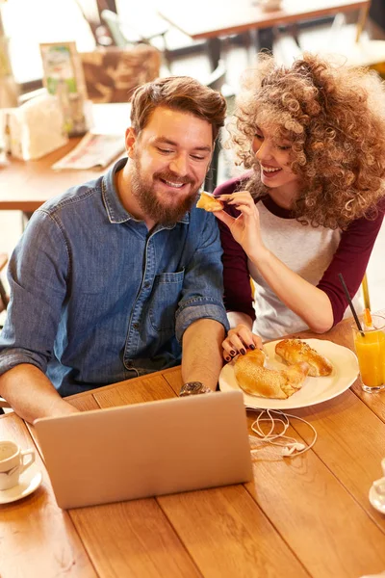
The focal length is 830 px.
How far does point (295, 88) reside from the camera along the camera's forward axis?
1977 mm

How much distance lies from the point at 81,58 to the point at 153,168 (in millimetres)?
1900

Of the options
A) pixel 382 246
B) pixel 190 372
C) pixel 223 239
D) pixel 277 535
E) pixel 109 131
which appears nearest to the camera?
pixel 277 535

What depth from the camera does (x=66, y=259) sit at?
1.90 m

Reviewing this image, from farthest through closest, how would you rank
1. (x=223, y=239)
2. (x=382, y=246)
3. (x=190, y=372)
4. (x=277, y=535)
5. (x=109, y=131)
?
(x=382, y=246) → (x=109, y=131) → (x=223, y=239) → (x=190, y=372) → (x=277, y=535)

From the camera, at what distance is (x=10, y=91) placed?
3.71 meters

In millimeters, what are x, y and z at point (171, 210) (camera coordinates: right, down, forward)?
(-48, -183, 1937)

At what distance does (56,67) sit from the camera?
10.6ft

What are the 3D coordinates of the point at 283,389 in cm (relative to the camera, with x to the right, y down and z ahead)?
(18, 20, 168)

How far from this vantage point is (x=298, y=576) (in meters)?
1.29

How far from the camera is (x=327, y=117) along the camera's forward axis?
201 centimetres

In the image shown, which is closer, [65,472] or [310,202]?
[65,472]

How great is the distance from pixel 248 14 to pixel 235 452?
3.99 m

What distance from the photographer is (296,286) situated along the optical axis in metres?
2.01

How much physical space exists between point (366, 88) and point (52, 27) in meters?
4.59

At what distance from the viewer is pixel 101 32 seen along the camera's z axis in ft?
19.1

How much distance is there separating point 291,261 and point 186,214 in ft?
1.23

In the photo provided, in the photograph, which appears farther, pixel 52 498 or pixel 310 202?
pixel 310 202

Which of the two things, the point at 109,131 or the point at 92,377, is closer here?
the point at 92,377

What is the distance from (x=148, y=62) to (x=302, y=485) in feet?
8.23

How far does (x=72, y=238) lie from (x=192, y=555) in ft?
2.69

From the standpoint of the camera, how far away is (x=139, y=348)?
2.06m

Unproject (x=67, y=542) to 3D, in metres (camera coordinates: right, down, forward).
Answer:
(-0.21, 0.43, 1.40)
